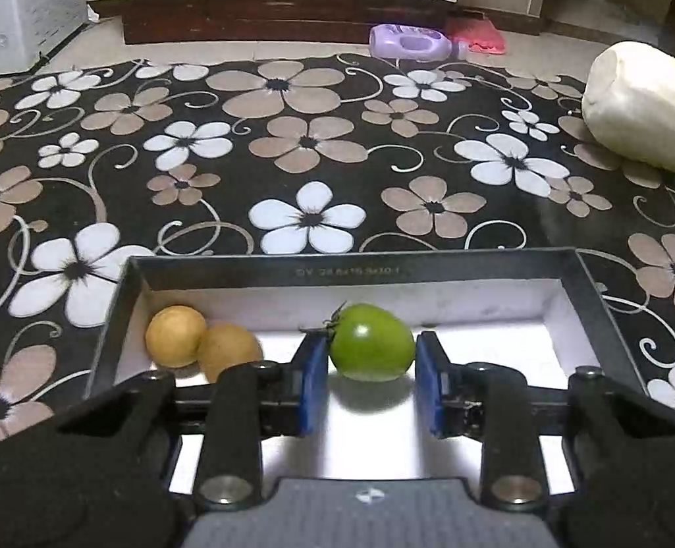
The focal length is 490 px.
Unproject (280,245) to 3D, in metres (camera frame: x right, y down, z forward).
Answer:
(-0.028, -0.014, 0.238)

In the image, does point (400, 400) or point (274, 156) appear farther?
point (274, 156)

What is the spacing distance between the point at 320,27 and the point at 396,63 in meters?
1.27

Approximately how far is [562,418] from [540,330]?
0.368 feet

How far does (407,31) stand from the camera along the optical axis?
4.701 feet

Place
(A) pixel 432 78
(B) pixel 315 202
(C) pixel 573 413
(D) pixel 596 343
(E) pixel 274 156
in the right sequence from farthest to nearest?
1. (A) pixel 432 78
2. (E) pixel 274 156
3. (B) pixel 315 202
4. (D) pixel 596 343
5. (C) pixel 573 413

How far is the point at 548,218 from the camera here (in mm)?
261

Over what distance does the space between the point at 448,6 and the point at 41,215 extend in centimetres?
157.0

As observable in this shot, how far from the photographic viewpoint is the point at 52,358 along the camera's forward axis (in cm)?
18.3

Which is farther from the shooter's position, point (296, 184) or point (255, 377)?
point (296, 184)

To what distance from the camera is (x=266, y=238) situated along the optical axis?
24.1 cm

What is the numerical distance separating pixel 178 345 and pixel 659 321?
22.4cm

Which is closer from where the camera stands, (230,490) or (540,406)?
(230,490)

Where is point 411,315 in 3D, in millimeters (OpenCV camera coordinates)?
(29, 17, 195)

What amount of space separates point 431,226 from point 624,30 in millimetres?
2733

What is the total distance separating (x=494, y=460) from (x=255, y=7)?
1.66 meters

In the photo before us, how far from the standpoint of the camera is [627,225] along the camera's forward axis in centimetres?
26.1

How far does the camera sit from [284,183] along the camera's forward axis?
27.2 cm

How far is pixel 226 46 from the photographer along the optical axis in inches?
59.01

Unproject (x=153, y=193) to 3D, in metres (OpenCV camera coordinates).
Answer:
(-0.103, -0.043, 0.260)

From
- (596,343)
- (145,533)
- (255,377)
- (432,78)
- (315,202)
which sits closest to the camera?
(145,533)

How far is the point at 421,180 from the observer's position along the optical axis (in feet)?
0.92

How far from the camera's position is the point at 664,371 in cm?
19.1
